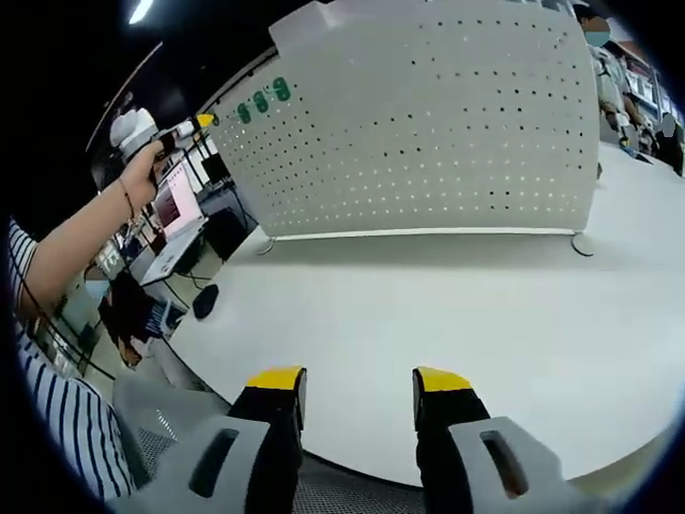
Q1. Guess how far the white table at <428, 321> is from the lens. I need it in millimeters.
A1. 262 mm

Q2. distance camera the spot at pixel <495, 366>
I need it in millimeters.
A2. 189 mm

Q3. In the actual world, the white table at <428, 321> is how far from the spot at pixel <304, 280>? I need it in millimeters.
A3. 237 mm

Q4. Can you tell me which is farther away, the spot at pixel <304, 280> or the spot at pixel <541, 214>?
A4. the spot at pixel <304, 280>

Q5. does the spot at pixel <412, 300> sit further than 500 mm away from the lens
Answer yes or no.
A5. no

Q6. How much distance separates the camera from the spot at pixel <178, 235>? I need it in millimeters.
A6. 695 mm

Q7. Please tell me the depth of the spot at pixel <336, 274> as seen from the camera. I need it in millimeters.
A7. 388 mm

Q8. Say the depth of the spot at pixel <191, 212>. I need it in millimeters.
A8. 624 mm

